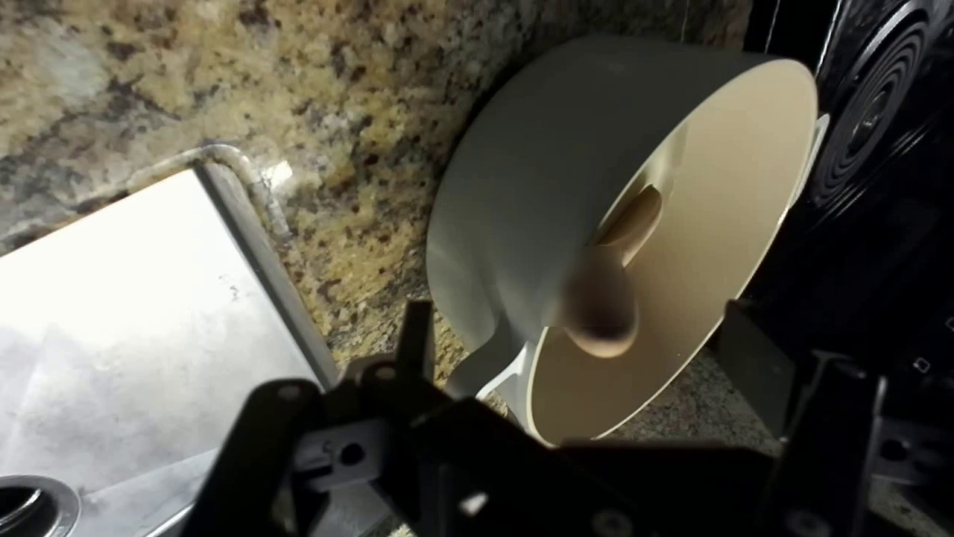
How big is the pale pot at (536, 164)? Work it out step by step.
Physical span ≈ 19.6 cm
Edge pixels: (504, 400), (693, 47)
Apparent span = √((693 − 504)² + (400 − 47)²) = 400 px
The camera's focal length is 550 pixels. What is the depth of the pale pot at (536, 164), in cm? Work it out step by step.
Distance from the camera = focal length × physical span ÷ apparent span = 550 × 19.6 ÷ 400 = 26.9 cm
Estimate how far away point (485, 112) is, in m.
0.28
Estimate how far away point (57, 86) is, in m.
0.17
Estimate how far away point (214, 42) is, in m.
0.20
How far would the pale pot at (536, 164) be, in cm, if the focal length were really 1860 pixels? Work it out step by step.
Distance from the camera = focal length × physical span ÷ apparent span = 1860 × 19.6 ÷ 400 = 91.1 cm
